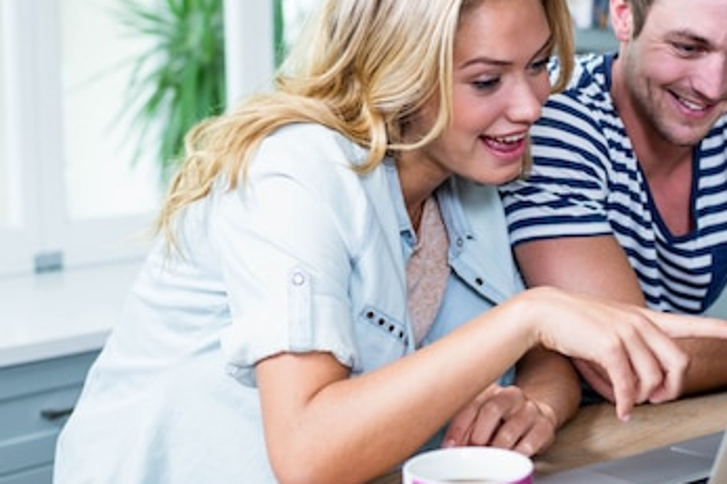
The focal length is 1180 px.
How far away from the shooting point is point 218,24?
3203 mm

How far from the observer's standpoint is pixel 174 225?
1.24 metres

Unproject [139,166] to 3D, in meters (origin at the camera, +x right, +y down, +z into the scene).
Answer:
(-0.58, -0.20, 3.11)

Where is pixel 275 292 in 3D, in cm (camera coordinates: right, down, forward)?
(-8, 4, 104)

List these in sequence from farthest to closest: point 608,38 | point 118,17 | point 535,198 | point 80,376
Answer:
point 608,38
point 118,17
point 80,376
point 535,198

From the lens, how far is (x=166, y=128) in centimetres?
316

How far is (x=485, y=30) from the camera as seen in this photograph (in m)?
1.17

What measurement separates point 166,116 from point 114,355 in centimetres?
191

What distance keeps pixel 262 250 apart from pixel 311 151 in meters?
0.12

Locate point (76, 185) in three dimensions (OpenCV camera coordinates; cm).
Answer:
(-70, -14, 295)

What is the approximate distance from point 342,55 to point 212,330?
0.31 m

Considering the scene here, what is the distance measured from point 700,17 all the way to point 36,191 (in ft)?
5.83

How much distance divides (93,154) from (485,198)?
1842 millimetres

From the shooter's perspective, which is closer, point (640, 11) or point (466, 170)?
point (466, 170)

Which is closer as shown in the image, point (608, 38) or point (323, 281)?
point (323, 281)

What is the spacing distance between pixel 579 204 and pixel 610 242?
0.06 meters

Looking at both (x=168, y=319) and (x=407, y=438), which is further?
(x=168, y=319)

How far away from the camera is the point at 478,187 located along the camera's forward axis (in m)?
1.35

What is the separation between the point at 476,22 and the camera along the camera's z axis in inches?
46.1

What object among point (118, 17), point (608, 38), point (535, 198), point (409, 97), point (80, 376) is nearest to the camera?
point (409, 97)

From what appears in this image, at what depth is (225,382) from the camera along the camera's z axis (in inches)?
46.8

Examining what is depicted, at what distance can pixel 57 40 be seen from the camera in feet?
8.99

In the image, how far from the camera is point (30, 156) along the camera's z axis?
273 cm
